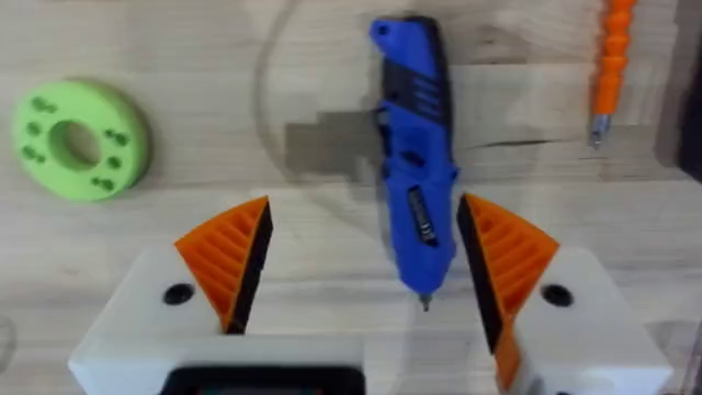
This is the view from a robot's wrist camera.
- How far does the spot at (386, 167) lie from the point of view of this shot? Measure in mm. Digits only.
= 281
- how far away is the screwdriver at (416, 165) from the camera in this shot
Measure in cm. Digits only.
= 27.2
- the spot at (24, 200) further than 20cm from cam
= Yes
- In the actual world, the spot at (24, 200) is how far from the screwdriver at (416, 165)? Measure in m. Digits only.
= 0.314
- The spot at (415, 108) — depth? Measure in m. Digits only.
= 0.260
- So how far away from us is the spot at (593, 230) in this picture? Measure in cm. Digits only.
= 33.6
